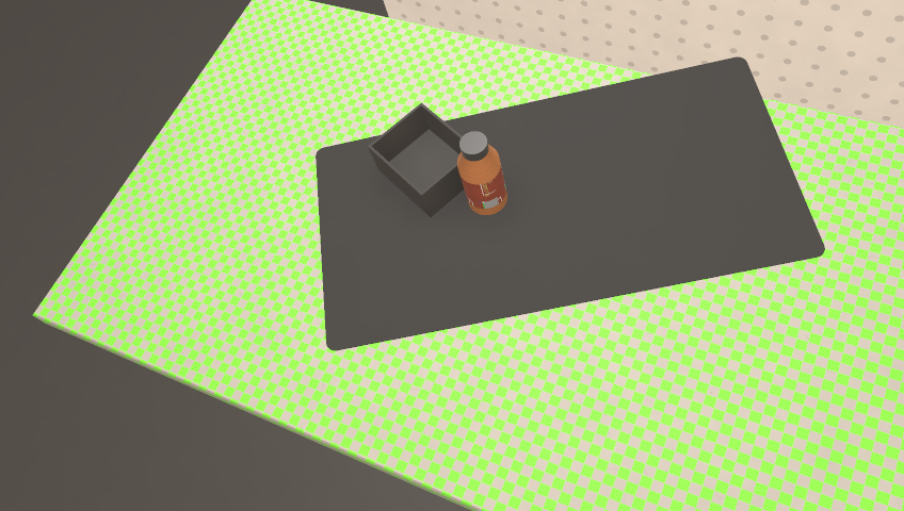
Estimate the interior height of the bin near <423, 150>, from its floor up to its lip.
Approximately 0.047 m
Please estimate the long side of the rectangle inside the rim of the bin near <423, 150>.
Approximately 0.095 m
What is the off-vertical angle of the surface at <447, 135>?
Approximately 1°
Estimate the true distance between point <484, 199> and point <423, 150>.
Approximately 0.131 m
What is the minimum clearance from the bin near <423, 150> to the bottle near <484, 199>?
Approximately 0.007 m
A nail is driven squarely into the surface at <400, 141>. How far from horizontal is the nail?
Approximately 0°
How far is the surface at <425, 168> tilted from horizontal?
Approximately 0°
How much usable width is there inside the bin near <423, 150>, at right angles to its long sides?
Approximately 0.079 m
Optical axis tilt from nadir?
Approximately 30°
